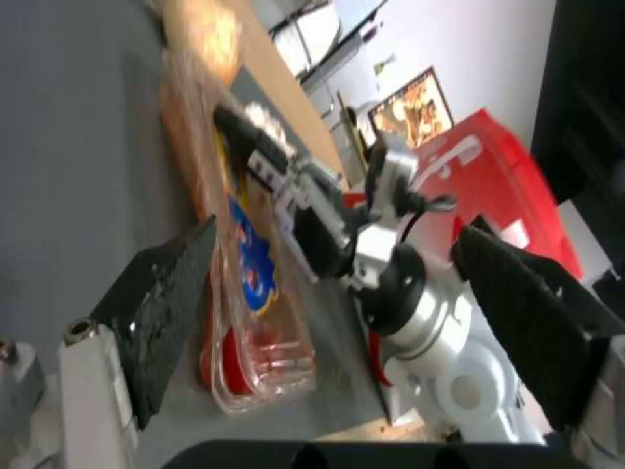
Give me the depth of the tray at (x=254, y=306). No need to be exact. Say it as you would aloud.
=> Twenty centimetres.
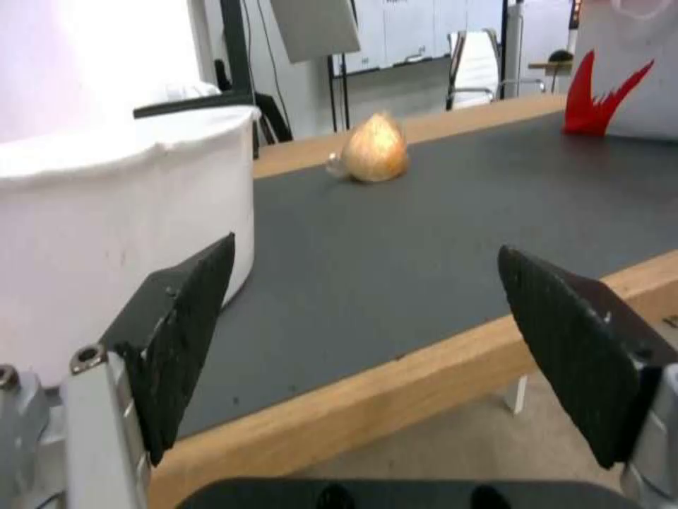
Give me the depth of the bowl at (x=120, y=211). No need to be exact. Say it as you would aloud.
=> Seventeen centimetres.
